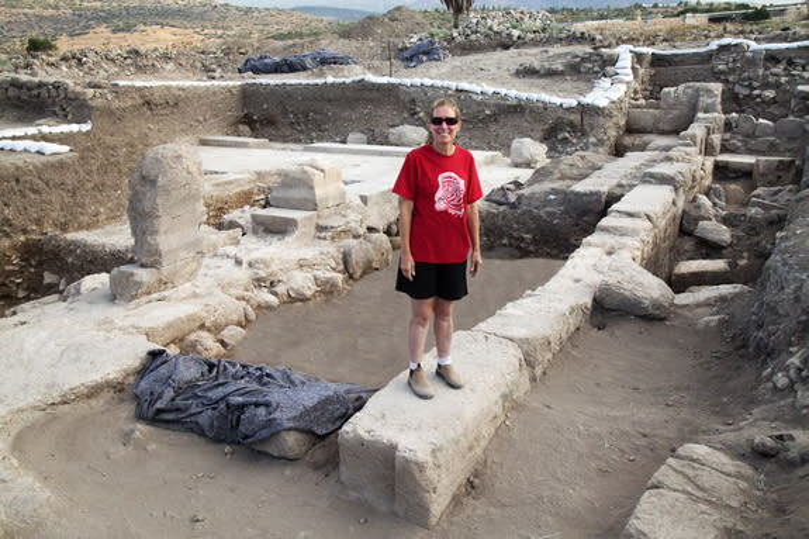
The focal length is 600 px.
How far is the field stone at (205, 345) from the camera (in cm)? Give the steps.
Opposite edges: (179, 342), (226, 350)
Real size ~ 39.7 cm
Apparent size = sqrt((226 - 179)**2 + (350 - 342)**2) = 48 px
Depth = focal length * real size / apparent size = 600 * 39.7 / 48 = 496.2 cm
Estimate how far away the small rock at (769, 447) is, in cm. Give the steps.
Opposite edges: (753, 440), (780, 453)
Real size ~ 13.3 cm
Apparent size = sqrt((780 - 753)**2 + (453 - 440)**2) = 30 px
Depth = focal length * real size / apparent size = 600 * 13.3 / 30 = 266.0 cm
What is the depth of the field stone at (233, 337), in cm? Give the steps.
Opposite edges: (222, 345), (242, 327)
Real size ~ 24.3 cm
Apparent size = sqrt((242 - 222)**2 + (345 - 327)**2) = 27 px
Depth = focal length * real size / apparent size = 600 * 24.3 / 27 = 540.0 cm
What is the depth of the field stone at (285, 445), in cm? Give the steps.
Opposite edges: (252, 445), (315, 445)
Real size ~ 33.8 cm
Apparent size = 315 - 252 = 63 px
Depth = focal length * real size / apparent size = 600 * 33.8 / 63 = 321.9 cm
